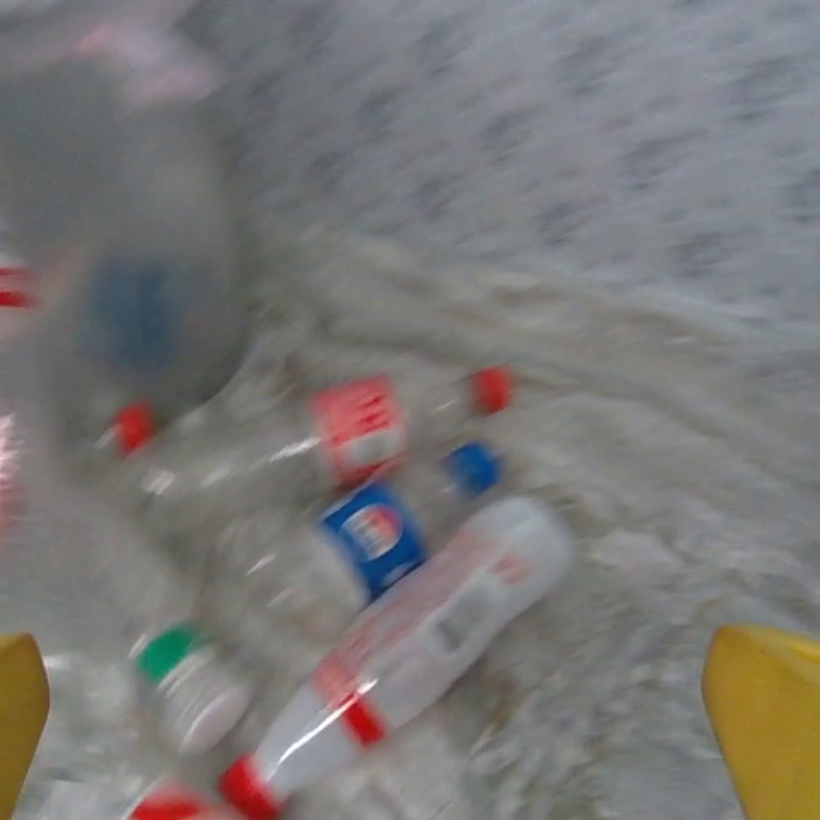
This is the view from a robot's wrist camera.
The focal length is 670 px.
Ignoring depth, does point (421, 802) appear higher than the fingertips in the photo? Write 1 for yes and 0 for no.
0.
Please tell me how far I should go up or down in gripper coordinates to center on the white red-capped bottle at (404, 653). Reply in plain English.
It's 162 millimetres down.
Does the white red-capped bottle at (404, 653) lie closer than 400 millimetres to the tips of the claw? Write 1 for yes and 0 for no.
1
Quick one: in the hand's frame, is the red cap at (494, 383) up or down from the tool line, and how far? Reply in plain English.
It's 101 millimetres down in the gripper's frame.
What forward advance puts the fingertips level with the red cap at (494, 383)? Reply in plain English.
Estimated 339 millimetres.
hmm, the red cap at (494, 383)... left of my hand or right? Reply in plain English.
Right.
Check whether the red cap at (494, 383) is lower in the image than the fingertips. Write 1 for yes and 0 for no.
0.
